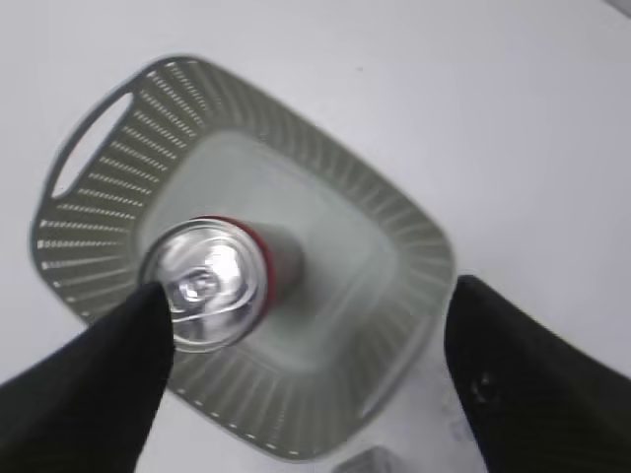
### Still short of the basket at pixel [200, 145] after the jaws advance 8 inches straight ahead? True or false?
true

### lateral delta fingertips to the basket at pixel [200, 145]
left 8 centimetres

